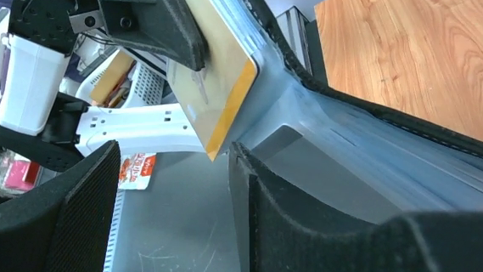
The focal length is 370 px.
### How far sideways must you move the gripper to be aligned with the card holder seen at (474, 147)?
8.9 cm to the right

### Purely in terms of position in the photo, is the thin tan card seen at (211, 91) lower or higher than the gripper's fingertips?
higher

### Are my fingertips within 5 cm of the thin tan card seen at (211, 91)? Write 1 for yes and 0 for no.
1

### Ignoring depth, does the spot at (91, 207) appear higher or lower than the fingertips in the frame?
lower

